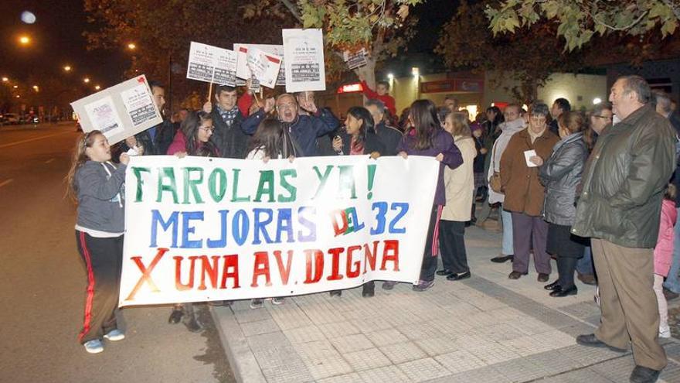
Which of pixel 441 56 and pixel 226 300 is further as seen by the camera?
pixel 441 56

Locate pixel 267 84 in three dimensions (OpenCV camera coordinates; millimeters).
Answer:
(-819, -1209, 6402)

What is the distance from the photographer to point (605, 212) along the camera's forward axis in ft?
12.6

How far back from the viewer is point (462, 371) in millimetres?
3887

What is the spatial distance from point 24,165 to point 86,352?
17141mm

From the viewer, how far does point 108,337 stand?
4746mm

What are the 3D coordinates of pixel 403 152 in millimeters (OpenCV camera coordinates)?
(611, -378, 5410)

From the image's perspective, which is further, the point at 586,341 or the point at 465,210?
the point at 465,210

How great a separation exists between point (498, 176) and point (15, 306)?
5.34 metres

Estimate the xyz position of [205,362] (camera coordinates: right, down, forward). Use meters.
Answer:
(-1.04, 1.32, 4.37)

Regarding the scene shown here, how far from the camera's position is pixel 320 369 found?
394 centimetres

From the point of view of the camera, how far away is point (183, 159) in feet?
15.2

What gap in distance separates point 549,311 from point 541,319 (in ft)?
0.82

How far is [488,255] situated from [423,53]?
81.6 feet

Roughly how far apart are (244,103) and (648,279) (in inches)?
207

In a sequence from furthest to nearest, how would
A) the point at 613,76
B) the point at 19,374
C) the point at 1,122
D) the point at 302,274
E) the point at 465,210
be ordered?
the point at 1,122
the point at 613,76
the point at 465,210
the point at 302,274
the point at 19,374

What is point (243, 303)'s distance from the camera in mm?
5379

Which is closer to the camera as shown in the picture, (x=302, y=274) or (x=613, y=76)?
(x=302, y=274)

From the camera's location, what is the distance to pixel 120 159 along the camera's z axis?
438 centimetres

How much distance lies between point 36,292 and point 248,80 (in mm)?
3232

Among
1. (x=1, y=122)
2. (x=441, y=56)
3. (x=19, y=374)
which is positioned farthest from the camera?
(x=1, y=122)

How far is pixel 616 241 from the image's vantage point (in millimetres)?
3820

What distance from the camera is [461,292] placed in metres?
5.60
